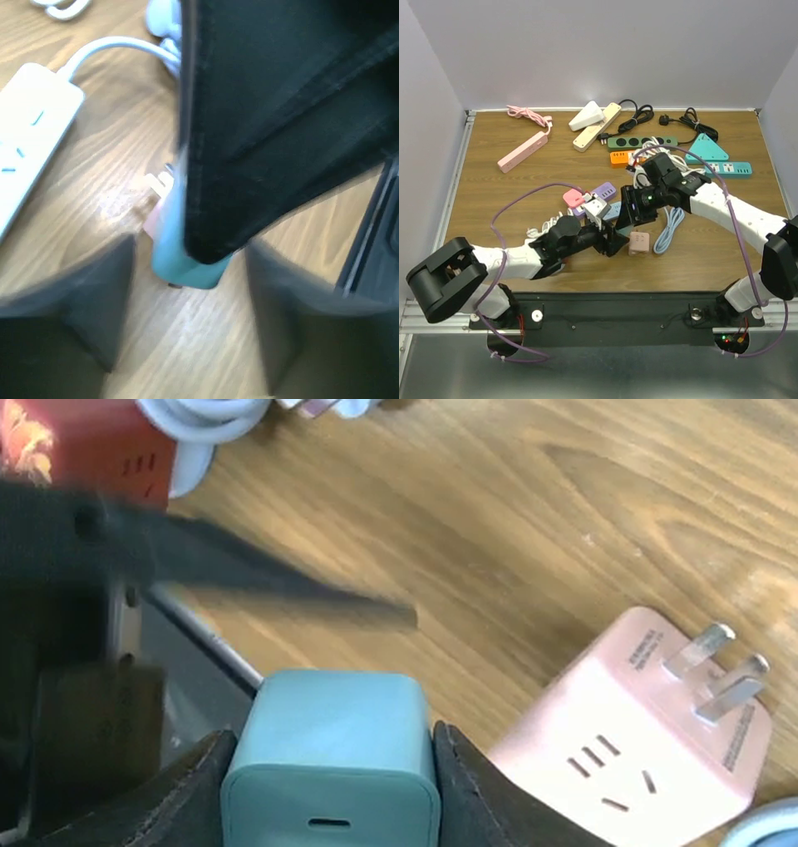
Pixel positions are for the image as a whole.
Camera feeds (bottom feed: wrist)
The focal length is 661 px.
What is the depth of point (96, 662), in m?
0.18
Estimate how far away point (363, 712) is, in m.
0.14
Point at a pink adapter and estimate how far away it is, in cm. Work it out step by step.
Pixel: (639, 733)
Endpoints: (575, 662), (739, 812)
Apparent span = sqrt((739 - 575)**2 + (812 - 662)**2) = 222 px
Physical span ~ 5.7 cm
Distance from the camera = focal length * physical span / apparent span = 661 * 5.7 / 222 = 17.0 cm
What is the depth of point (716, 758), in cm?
17.4
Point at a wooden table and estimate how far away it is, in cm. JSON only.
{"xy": [572, 501], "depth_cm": 21.9}
